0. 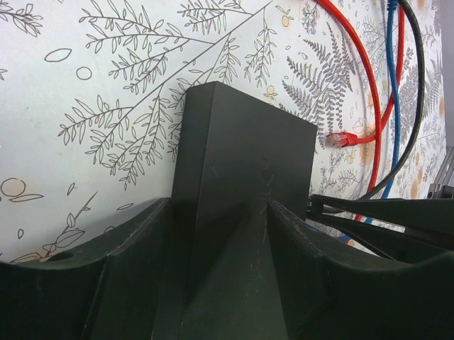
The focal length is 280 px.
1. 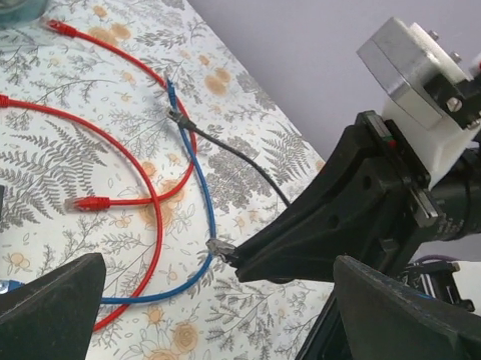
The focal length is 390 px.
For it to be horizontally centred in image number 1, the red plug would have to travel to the right.
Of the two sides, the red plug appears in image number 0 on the right.
